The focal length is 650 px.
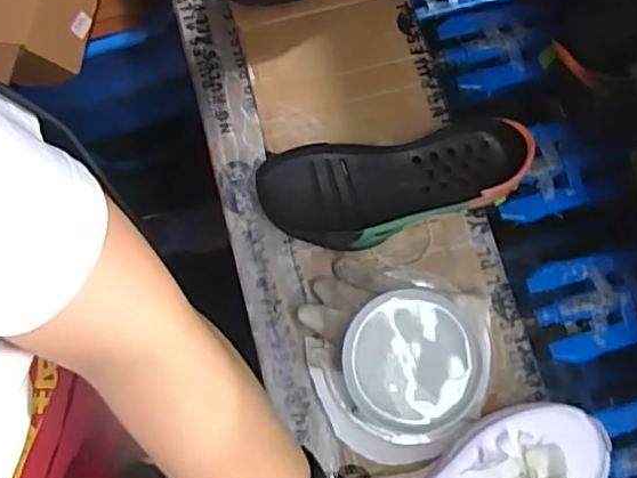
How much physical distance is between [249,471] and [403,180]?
1.110 ft

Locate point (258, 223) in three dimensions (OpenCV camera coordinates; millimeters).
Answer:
(-57, -16, 616)

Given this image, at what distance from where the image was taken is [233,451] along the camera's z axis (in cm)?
31.2

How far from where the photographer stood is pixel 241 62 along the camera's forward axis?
0.648m

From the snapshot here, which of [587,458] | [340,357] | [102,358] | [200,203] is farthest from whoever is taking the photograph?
[200,203]

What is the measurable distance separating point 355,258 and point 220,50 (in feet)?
0.836

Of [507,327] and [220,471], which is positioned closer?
[220,471]

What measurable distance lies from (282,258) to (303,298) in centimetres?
4.2

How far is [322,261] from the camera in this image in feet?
1.999

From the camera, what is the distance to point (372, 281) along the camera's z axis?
58.7 centimetres

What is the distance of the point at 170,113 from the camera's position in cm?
124.4

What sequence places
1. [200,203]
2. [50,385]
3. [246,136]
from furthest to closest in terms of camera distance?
[200,203], [246,136], [50,385]

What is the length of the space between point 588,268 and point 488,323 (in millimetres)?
136

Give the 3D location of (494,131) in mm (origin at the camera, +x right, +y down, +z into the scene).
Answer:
(164, -101, 598)

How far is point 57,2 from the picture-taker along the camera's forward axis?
2.682ft

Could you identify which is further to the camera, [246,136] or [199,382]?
[246,136]

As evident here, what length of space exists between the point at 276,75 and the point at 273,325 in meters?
0.245

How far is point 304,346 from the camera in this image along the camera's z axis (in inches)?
23.27

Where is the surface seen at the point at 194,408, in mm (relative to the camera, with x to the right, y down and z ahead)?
(-55, 74, 296)

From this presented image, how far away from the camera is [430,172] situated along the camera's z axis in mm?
599

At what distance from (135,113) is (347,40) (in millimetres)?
705

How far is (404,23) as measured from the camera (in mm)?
651

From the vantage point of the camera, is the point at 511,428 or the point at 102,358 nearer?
the point at 102,358
